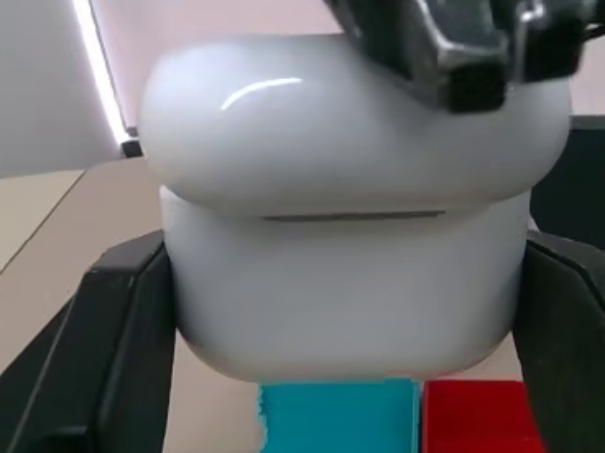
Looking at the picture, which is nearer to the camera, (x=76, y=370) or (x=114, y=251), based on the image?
(x=76, y=370)

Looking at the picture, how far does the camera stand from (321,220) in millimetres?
83

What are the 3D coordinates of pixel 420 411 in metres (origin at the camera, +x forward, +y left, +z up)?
(0.263, -0.047, -0.074)

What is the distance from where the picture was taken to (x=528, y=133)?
69 mm

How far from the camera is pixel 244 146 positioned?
6.9 cm

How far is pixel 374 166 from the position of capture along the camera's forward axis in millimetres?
70

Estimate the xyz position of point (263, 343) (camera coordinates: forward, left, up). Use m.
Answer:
(0.089, 0.005, -0.016)

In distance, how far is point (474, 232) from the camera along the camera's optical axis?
0.276 feet

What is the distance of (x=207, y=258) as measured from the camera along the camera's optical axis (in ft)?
0.280

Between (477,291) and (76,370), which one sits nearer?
(76,370)

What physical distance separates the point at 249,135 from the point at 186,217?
0.020 meters

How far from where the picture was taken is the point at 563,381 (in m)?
0.080

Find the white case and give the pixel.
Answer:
(354, 232)

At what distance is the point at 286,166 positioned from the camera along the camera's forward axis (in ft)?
0.230

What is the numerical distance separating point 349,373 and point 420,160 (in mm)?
36

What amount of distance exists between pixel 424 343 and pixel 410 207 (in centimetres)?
2.3
